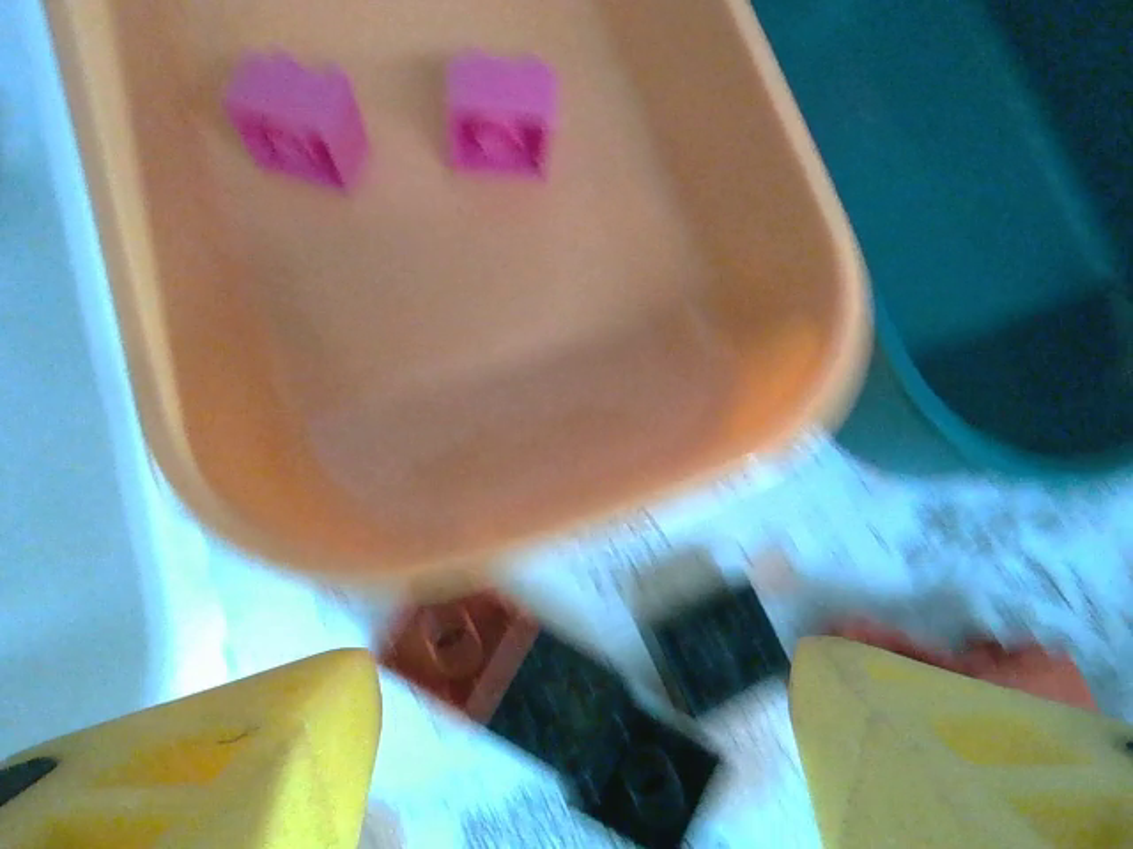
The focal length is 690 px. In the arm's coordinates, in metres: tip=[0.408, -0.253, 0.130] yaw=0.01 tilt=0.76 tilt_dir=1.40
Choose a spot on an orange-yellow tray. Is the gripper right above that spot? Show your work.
Orange-yellow tray: at (531, 372)
Spot straight below the gripper: (525, 657)
Error right in the picture ≈ 0.003 m
Error up in the picture ≈ 0.084 m
Picture right, in the arm's axes = (cos(yaw), sin(yaw)) = (cos(0.01), sin(0.01)) = (1.000, 0.010)
Picture up, in the arm's axes = (-sin(yaw), cos(yaw)) = (-0.010, 1.000)
Move = error right · picture right + error up · picture up = 0.003 · (1.000, 0.010) + 0.084 · (-0.010, 1.000) = (0.002, 0.084) m
New position = tip + move = (0.408, -0.253) + (0.002, 0.084) = (0.410, -0.169) m
Distance to move = √(0.002² + 0.084²) = 0.084 m
Lined up (within 0.02 m)? 0.084 ≥ 0.02, so no
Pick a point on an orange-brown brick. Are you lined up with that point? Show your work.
Orange-brown brick: at (455, 646)
Spot straight below the gripper: (525, 657)
Error right in the picture ≈ -0.018 m
Error up in the picture ≈ 0.003 m
Picture right, in the arm's axes = (cos(yaw), sin(yaw)) = (cos(0.01), sin(0.01)) = (1.000, 0.010)
Picture up, in the arm's axes = (-sin(yaw), cos(yaw)) = (-0.010, 1.000)
Move = error right · picture right + error up · picture up = -0.018 · (1.000, 0.010) + 0.003 · (-0.010, 1.000) = (-0.018, 0.003) m
New position = tip + move = (0.408, -0.253) + (-0.018, 0.003) = (0.390, -0.250) m
Distance to move = √((-0.018)² + 0.003²) = 0.018 m
Lined up (within 0.02 m)? 0.018 < 0.02, so yes
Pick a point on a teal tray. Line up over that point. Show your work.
Teal tray: at (992, 266)
Spot straight below the gripper: (525, 657)
Error right in the picture ≈ 0.172 m
Error up in the picture ≈ 0.133 m
Picture right, in the arm's axes = (cos(yaw), sin(yaw)) = (cos(0.01), sin(0.01)) = (1.000, 0.010)
Picture up, in the arm's axes = (-sin(yaw), cos(yaw)) = (-0.010, 1.000)
Move = error right · picture right + error up · picture up = 0.172 · (1.000, 0.010) + 0.133 · (-0.010, 1.000) = (0.171, 0.135) m
New position = tip + move = (0.408, -0.253) + (0.171, 0.135) = (0.579, -0.118) m
Distance to move = √(0.171² + 0.135²) = 0.218 m
Already lined up (within 0.02 m)? 0.218 ≥ 0.02, so no
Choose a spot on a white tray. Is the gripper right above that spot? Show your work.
White tray: at (53, 531)
Spot straight below the gripper: (525, 657)
Error right in the picture ≈ -0.128 m
Error up in the picture ≈ 0.034 m
Picture right, in the arm's axes = (cos(yaw), sin(yaw)) = (cos(0.01), sin(0.01)) = (1.000, 0.010)
Picture up, in the arm's axes = (-sin(yaw), cos(yaw)) = (-0.010, 1.000)
Move = error right · picture right + error up · picture up = -0.128 · (1.000, 0.010) + 0.034 · (-0.010, 1.000) = (-0.128, 0.033) m
New position = tip + move = (0.408, -0.253) + (-0.128, 0.033) = (0.280, -0.220) m
Distance to move = √((-0.128)² + 0.033²) = 0.132 m
Lined up (within 0.02 m)? 0.132 ≥ 0.02, so no
